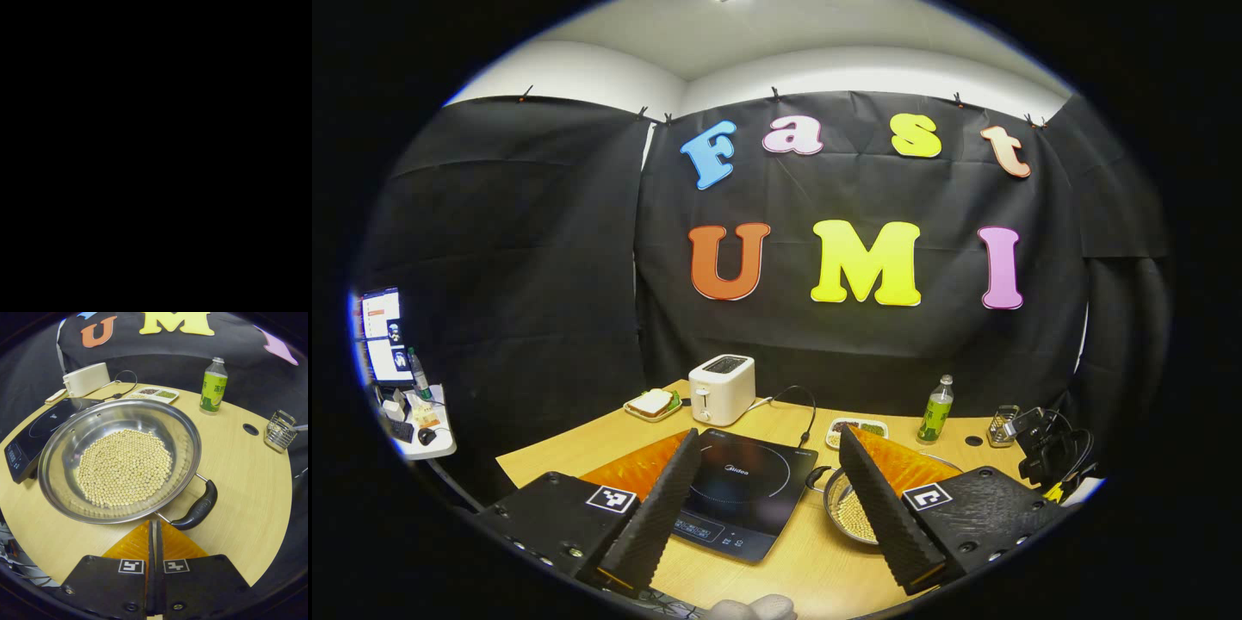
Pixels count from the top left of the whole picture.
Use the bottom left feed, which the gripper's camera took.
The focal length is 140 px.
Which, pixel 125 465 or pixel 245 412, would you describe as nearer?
pixel 125 465

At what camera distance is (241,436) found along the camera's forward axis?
31.5 centimetres

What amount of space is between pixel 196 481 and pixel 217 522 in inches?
3.60

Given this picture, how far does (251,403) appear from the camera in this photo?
454 millimetres

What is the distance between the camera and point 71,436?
24.0cm

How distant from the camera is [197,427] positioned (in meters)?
0.339

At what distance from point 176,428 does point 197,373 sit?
1.643ft

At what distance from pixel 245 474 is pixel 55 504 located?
337 millimetres

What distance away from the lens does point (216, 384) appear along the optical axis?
0.913ft

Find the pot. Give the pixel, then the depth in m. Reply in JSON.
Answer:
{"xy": [119, 460], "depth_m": 0.245}

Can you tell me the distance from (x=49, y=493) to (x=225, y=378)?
47.2 centimetres

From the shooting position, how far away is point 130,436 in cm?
26.9

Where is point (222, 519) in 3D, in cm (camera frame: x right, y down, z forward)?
(11.3, 10.0, 19.2)

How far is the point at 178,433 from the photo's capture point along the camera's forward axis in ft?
0.742

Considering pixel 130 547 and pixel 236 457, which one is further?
pixel 236 457

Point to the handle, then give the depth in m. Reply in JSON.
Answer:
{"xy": [197, 509], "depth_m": 0.145}

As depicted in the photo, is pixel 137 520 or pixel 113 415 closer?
pixel 137 520

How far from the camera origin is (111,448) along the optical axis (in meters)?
0.258

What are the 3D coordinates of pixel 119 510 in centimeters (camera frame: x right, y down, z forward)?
(-4.9, 7.2, 18.4)
